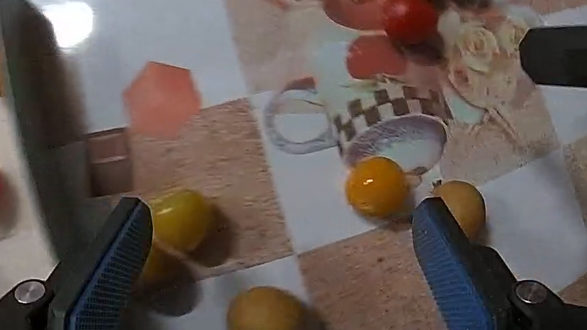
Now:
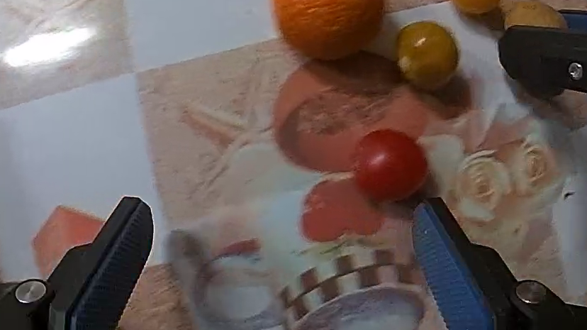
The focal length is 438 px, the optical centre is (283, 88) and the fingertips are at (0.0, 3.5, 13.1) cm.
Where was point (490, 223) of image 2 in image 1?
[487, 73]
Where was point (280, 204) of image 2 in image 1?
[329, 51]
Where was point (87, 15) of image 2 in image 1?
out of view
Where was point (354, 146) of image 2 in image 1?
[381, 11]
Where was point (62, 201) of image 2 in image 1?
[152, 57]
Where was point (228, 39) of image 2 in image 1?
out of view
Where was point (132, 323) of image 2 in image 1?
[213, 151]
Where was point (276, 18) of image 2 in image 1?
out of view
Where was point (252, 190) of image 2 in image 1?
[307, 41]
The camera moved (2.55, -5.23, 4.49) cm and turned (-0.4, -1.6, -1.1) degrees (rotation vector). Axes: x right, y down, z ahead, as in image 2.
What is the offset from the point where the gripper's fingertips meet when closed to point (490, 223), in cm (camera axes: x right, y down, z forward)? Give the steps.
Match in image 1: (487, 73)
Lens distortion: too large to triangulate
Estimated depth: about 13.4 cm
Right of the camera: about 7.2 cm
Down from the camera: about 4.7 cm
Offset = (right, down, depth) - fingertips = (7.2, 4.7, 13.4) - (0.0, 3.5, 13.1) = (7.2, 1.2, 0.3) cm
Is that point where the fingertips would close? no
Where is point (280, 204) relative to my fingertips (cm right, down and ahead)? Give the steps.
Match in image 1: (329, 51)
Lens distortion: small
With the camera's turn undone = (329, 51) rotated by (0.4, 1.6, 1.1) degrees = (342, 49)
Parallax in y = 49 - 204 = -155 px
Pixels from centre = 49 - 88 = -39 px
Depth = (focal length * move down - pixels from centre * move ahead) / parallax = (438 * (-5.23) - (-39) * 4.49) / (-155) = (-2290.74 - (-175.11)) / (-155) = -2115.63 / (-155) = 13.6 cm
Right of the camera = (x - centre x) * depth / focal length = (280 - 283) * 13.6 / 438 = -0.1 cm
Down from the camera = (y - centre y) * depth / focal length = (204 - 88) * 13.6 / 438 = 3.6 cm
Offset = (right, down, depth) - fingertips = (-0.1, 3.6, 13.6) - (0.0, 3.5, 13.1) = (-0.1, 0.1, 0.5) cm
Is that point where the fingertips would close? maybe
